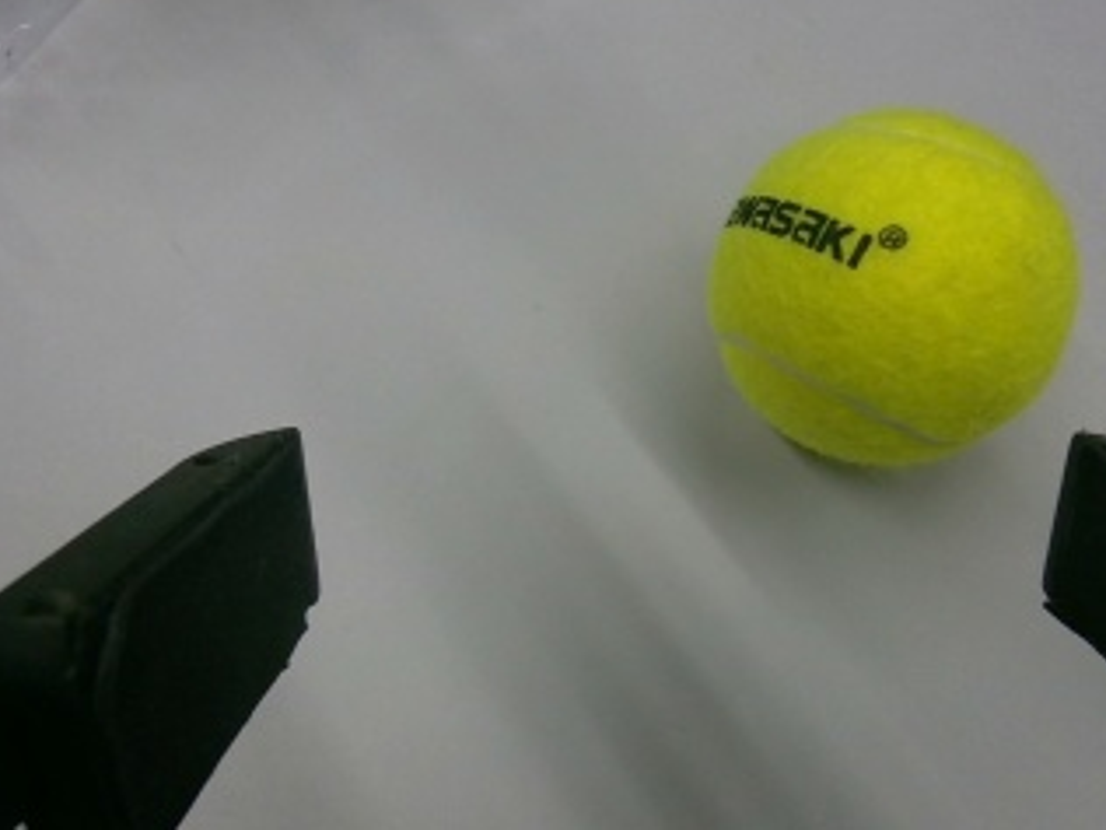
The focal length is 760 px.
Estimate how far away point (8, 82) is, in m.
0.20
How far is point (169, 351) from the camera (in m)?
0.18
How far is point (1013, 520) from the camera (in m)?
0.17
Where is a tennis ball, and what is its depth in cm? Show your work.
Pixel: (897, 278)
Endpoints: (712, 287), (1076, 287)
Apparent size = 1076 - 712 = 364 px
Physical size ≈ 5.9 cm
Depth = focal length × physical size / apparent size = 760 × 5.9 / 364 = 12.3 cm
